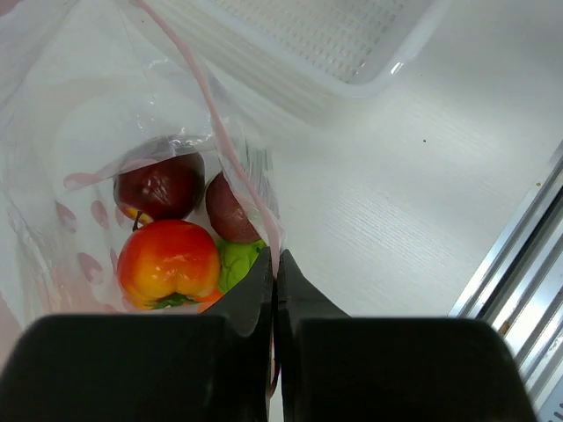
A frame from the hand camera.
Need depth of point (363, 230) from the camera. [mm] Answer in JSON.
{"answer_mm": 392}

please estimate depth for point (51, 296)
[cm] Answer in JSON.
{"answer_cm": 39.9}

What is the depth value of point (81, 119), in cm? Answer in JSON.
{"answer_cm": 43.2}

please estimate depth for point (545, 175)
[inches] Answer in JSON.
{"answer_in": 14.9}

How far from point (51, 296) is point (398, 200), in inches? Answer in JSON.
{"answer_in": 16.5}

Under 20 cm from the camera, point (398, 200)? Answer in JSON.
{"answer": false}

